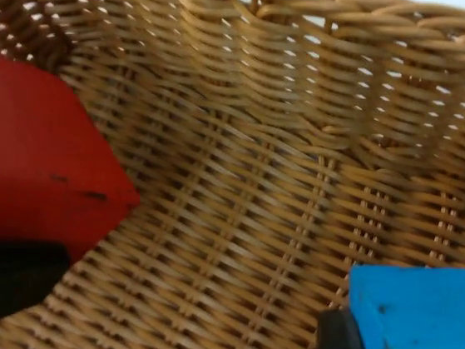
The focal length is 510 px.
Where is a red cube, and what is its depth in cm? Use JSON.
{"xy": [53, 181], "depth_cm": 12.4}
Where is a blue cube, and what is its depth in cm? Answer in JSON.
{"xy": [449, 328], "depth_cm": 8.9}
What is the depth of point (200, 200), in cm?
20.0
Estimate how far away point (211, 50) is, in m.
0.188
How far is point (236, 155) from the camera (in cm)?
20.2
